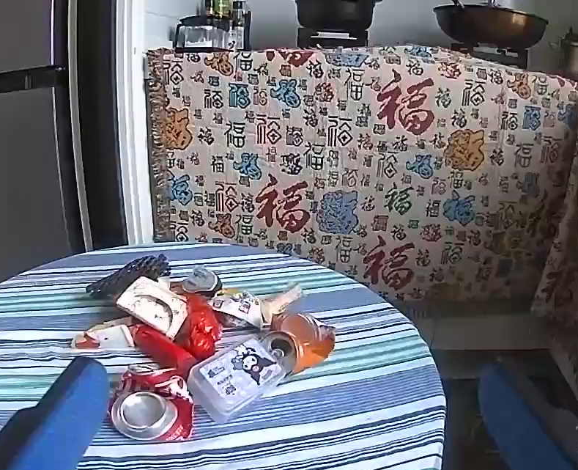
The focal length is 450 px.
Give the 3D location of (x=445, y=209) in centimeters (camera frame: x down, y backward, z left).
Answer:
(-5.5, -94.2, -34.1)

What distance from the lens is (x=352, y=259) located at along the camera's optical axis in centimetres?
100.9

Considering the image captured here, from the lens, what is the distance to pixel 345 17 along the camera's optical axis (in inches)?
41.75

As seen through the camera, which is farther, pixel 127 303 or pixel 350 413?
pixel 127 303

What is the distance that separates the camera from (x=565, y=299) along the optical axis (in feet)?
2.977

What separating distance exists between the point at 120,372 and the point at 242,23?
3.779 ft

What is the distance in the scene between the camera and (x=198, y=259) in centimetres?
76.5

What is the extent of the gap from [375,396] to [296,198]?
1.870 feet

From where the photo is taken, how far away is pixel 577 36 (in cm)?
113.2

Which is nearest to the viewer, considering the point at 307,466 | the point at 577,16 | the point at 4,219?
the point at 307,466

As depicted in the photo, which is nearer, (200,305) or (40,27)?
(200,305)

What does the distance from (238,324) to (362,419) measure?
8.13 inches

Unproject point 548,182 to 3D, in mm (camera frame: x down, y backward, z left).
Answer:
(-114, -889, -581)

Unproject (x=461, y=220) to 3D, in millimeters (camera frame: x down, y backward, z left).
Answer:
(-31, -947, -382)

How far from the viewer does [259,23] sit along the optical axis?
1379 mm

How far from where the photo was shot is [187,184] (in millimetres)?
979

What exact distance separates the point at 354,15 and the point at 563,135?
60.0 centimetres

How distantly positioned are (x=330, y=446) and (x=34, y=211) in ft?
3.095

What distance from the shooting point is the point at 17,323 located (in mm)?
538

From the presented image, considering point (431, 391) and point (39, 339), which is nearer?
point (431, 391)

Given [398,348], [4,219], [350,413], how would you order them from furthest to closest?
[4,219] > [398,348] > [350,413]

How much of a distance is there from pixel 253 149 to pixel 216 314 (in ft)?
1.508

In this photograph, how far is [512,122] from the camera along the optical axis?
0.848m
